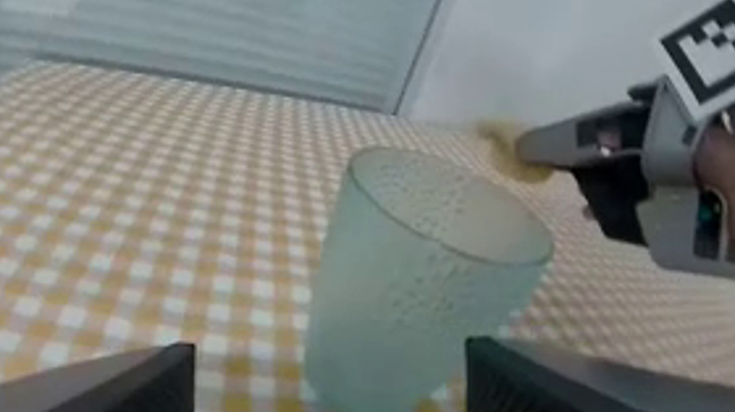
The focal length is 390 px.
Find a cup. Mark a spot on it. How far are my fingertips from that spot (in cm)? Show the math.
Where the fingertips would meet: at (351, 336), depth ≈ 11.0 cm
Cup: at (413, 287), depth ≈ 10.6 cm
Forward = object depth − fingertip depth = 10.6 − 11.0 = -0.4 cm
Right of the fingertips ≈ 1.7 cm
Down from the fingertips ≈ -1.6 cm
Straight-line distance = √(forward² + right² + down²) = √((-0.4)² + 1.7² + (-1.6)²) = 2.4 cm
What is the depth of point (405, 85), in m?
0.64
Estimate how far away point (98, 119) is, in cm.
31.8
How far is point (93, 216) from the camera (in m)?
0.21
